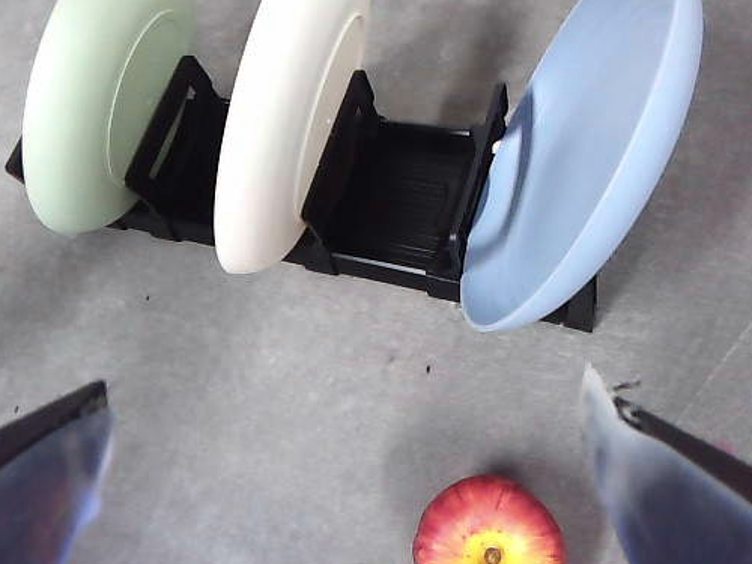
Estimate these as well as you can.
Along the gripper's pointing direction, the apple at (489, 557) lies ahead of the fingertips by 12.2 centimetres.
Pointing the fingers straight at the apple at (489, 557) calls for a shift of 6.1 centimetres to the right and 15.7 centimetres down.
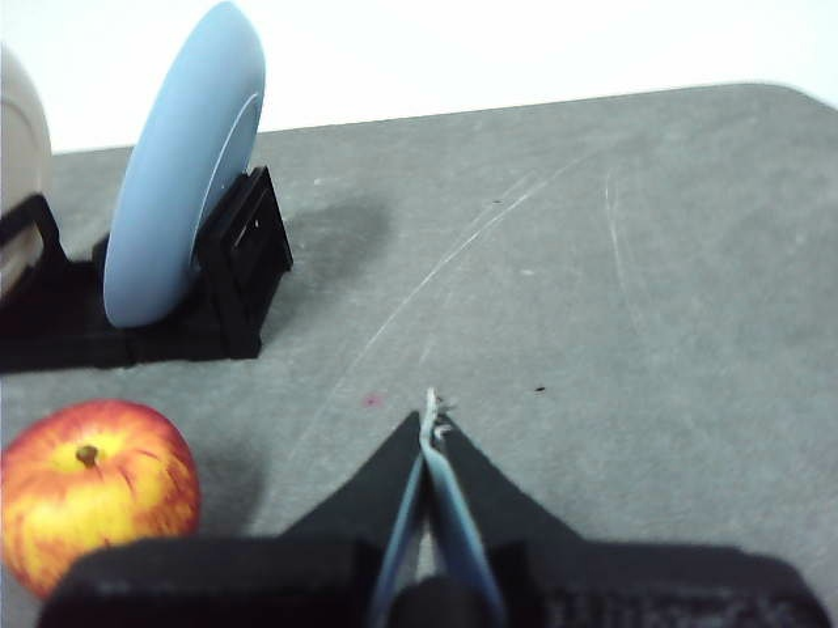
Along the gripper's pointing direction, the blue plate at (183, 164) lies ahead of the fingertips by 16.6 centimetres.
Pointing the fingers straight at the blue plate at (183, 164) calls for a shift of 11.3 centimetres to the left and 3.7 centimetres up.
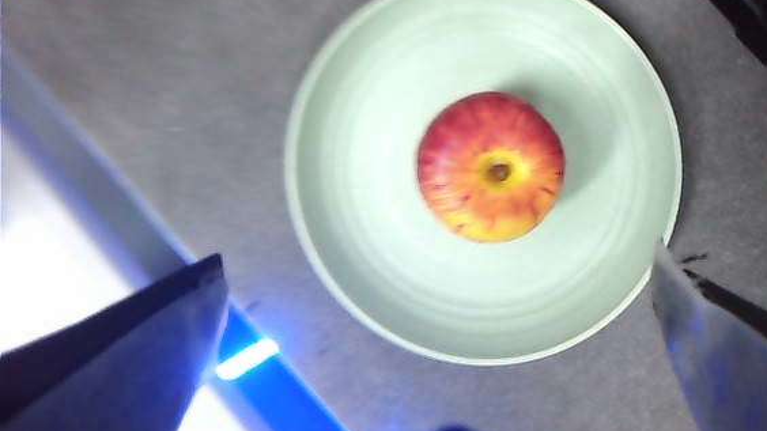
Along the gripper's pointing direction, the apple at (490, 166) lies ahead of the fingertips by 13.1 centimetres.
